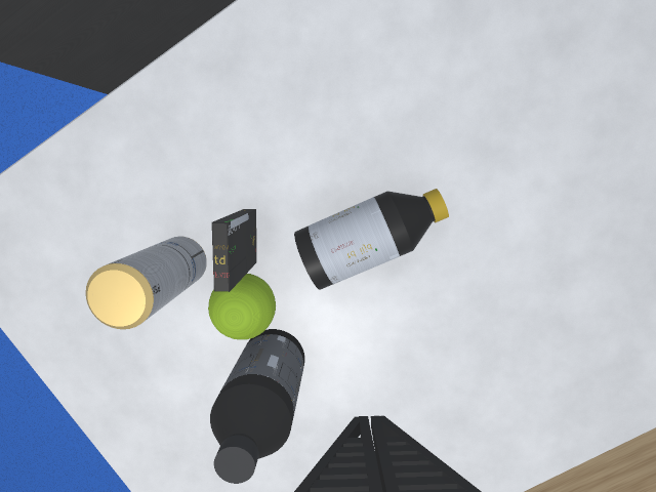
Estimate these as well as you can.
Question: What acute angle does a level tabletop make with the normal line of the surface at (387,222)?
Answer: approximately 75°

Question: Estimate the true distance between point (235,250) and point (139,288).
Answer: approximately 0.080 m

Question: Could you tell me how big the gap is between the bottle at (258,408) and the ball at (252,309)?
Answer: approximately 0.009 m

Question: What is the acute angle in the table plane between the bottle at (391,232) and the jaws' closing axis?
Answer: approximately 22°

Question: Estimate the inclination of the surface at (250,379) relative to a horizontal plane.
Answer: approximately 89°

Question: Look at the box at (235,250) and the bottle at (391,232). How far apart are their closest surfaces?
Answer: approximately 0.044 m

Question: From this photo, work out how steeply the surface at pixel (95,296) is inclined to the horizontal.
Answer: approximately 0°

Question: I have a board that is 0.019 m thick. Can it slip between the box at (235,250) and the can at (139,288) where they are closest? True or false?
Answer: true

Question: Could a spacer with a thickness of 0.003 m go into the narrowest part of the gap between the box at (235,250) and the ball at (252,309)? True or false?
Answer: true

